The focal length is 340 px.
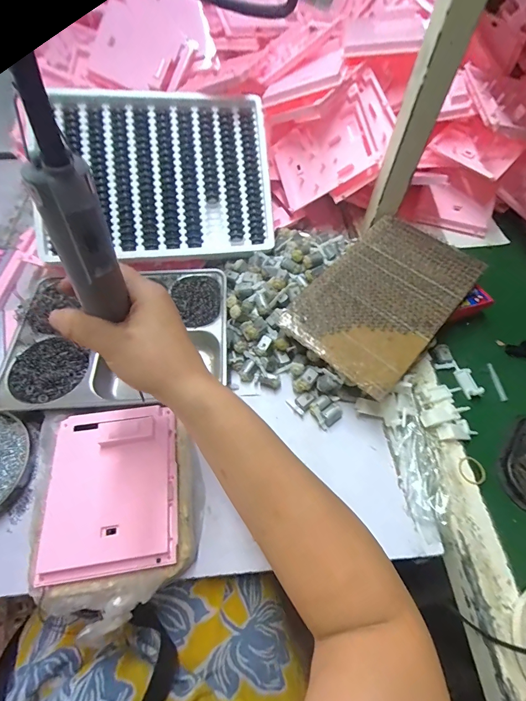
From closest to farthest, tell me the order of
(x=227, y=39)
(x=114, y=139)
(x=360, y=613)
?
1. (x=360, y=613)
2. (x=114, y=139)
3. (x=227, y=39)

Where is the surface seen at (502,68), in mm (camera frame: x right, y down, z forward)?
(412, -485, 589)

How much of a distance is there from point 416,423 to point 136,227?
1.584 ft

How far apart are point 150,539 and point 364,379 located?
281 mm

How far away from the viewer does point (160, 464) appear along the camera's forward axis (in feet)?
1.18

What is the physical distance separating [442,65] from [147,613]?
2.291 ft

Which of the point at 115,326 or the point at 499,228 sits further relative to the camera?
the point at 499,228

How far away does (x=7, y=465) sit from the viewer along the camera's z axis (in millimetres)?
400

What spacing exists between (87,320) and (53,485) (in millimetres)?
218

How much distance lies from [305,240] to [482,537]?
444 mm

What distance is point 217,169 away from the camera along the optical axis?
53.8 centimetres

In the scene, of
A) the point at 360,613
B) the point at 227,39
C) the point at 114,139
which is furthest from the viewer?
the point at 227,39

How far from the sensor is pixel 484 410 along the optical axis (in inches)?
17.78

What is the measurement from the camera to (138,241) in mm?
520

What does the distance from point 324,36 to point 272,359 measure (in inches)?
20.18

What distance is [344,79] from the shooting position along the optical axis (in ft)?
1.63

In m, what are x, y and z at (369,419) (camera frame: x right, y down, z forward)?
(0.138, 0.090, 0.446)

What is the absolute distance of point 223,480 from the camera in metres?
0.26

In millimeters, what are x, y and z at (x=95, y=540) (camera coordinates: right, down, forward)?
(-159, 181, 325)

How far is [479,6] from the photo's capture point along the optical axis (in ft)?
1.09

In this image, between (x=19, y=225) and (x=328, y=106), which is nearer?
(x=328, y=106)

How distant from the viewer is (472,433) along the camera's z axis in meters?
0.43

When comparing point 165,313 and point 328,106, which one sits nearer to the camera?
point 165,313
